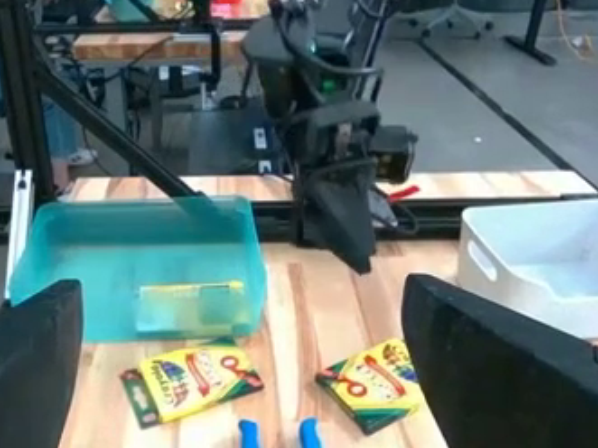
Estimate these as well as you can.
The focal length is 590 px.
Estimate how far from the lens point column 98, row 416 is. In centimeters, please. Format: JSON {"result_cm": 49.5}
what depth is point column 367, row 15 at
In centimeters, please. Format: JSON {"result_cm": 57.3}
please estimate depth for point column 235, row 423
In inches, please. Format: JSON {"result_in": 19.9}
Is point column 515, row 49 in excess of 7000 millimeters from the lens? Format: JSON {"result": false}
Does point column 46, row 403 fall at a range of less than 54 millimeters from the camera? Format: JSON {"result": false}
